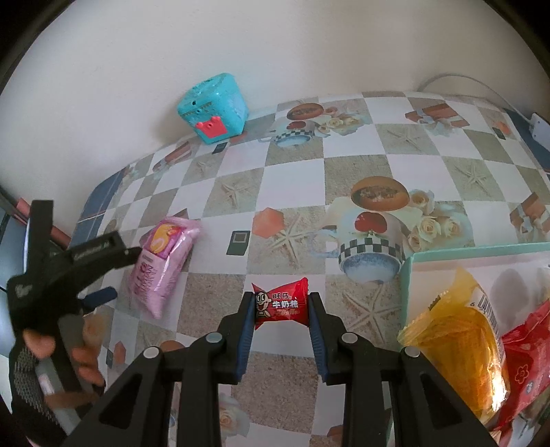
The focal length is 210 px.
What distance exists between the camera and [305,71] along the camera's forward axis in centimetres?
23.7

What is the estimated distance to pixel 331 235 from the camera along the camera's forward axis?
0.543 ft

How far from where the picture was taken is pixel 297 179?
0.665 ft

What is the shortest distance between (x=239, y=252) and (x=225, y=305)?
0.159 feet

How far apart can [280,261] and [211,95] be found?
8.80 inches

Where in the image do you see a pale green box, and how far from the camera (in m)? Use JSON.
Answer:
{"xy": [407, 274], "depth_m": 0.108}

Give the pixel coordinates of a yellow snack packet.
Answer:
(457, 347)

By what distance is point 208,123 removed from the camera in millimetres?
252

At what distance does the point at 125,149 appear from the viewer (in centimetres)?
37.8

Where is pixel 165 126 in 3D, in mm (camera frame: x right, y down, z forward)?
(-227, -232, 333)

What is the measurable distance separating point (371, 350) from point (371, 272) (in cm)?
8.5

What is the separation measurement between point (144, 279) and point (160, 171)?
0.232 m

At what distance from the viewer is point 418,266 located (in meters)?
0.116

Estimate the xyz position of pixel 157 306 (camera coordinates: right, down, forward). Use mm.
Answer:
(-119, 63, 177)

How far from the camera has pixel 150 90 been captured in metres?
0.258

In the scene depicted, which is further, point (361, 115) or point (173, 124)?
point (173, 124)

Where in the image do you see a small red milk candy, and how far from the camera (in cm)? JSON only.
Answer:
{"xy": [280, 304], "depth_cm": 10.9}

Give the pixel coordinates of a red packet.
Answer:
[529,358]

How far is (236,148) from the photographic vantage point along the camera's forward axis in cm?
26.6

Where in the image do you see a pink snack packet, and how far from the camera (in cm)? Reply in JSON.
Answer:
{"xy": [162, 261], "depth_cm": 17.5}

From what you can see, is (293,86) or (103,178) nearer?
(293,86)

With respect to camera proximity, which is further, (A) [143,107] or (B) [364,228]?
(A) [143,107]
